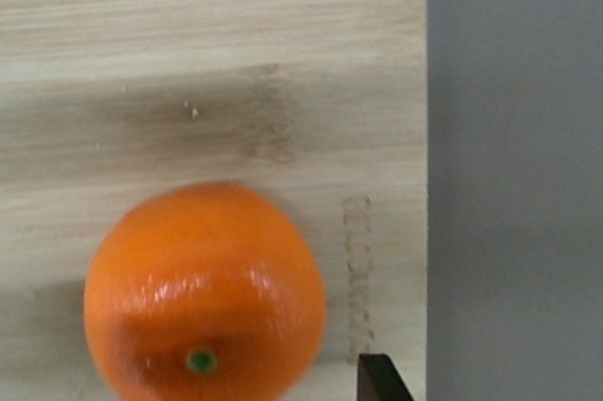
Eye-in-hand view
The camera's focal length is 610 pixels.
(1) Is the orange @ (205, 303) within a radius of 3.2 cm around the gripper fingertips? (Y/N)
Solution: Y
